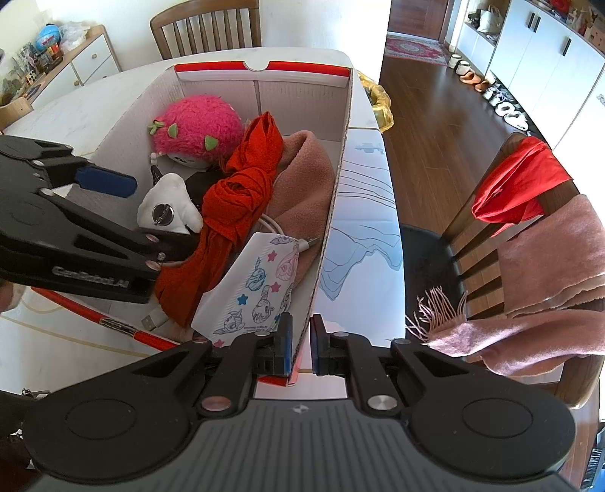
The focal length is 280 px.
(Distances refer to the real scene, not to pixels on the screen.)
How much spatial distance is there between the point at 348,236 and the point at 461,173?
1325 millimetres

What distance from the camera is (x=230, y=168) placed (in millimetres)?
230

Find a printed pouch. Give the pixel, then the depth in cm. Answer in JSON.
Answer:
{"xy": [258, 287], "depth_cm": 19.4}

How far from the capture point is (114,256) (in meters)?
0.10

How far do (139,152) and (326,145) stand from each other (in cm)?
21.4

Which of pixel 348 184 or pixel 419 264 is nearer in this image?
pixel 348 184

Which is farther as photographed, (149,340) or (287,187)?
(287,187)

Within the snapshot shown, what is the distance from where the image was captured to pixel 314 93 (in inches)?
10.70

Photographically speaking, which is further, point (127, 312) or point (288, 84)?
point (288, 84)

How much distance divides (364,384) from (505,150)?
50.4 cm

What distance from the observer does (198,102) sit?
238mm

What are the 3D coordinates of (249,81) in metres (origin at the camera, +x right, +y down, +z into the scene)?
(-0.055, -0.186, 0.263)

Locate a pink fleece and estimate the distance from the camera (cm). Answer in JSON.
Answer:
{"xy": [306, 174], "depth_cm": 24.2}

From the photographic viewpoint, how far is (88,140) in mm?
367

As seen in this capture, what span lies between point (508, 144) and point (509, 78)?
1.95m

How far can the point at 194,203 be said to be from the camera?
233 mm

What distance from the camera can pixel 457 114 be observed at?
1.50 m

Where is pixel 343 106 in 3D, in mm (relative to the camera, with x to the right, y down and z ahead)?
(48, -161, 280)

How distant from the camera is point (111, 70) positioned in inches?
35.58
